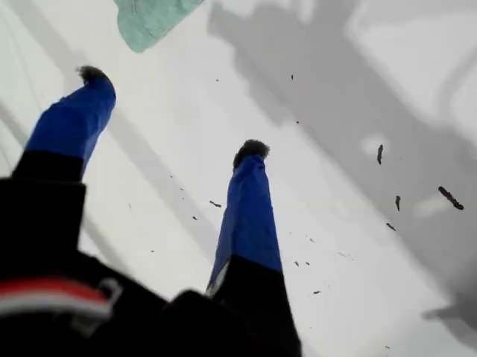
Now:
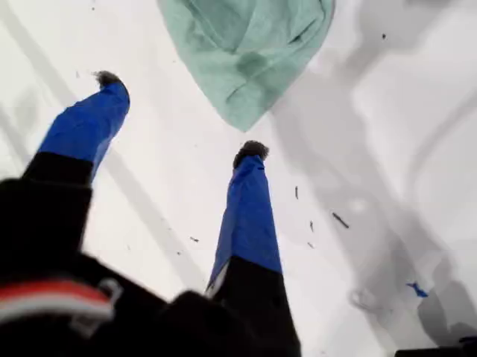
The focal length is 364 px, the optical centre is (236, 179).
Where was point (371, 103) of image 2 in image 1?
out of view
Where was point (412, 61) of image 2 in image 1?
out of view
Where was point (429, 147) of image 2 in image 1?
out of view
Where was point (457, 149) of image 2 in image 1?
out of view
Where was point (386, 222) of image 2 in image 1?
out of view
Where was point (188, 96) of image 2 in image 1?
[195, 37]
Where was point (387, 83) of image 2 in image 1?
out of view
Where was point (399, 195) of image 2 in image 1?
out of view
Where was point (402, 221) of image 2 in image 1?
out of view
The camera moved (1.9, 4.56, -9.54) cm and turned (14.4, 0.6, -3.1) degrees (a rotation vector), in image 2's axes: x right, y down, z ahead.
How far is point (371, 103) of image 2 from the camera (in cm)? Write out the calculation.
Same point in image 1: out of view, so can't triangulate
Depth ≈ 23.2 cm
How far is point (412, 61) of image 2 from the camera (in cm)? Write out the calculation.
Same point in image 1: out of view, so can't triangulate
Depth ≈ 21.1 cm
